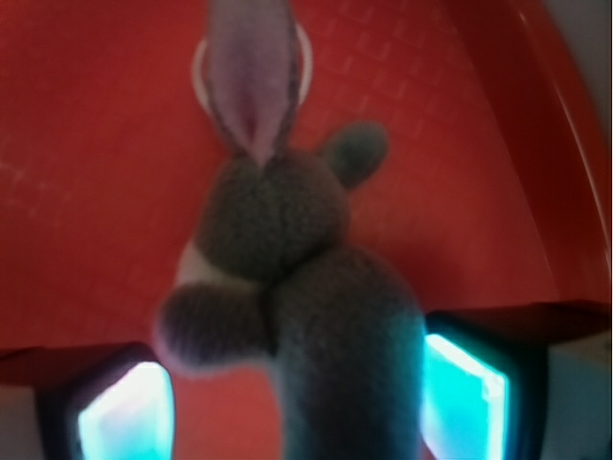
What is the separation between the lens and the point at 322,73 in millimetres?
86

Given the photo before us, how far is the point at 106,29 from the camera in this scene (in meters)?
0.081

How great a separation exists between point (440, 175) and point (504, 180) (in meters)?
0.020

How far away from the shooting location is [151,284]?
8.4 centimetres

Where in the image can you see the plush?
(286, 259)

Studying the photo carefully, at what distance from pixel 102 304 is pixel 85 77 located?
2.45 inches

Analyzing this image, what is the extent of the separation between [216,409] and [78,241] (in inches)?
2.33

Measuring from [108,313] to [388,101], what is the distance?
0.097m

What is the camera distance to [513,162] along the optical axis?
0.293ft

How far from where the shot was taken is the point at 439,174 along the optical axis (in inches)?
3.48

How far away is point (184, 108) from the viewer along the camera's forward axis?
3.25 inches

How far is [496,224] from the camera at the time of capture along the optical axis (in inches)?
3.53

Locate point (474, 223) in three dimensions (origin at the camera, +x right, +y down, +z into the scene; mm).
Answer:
(53, -3, 89)

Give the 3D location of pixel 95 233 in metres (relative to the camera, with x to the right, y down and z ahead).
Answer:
(-0.053, 0.000, 0.083)

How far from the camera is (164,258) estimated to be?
0.274ft
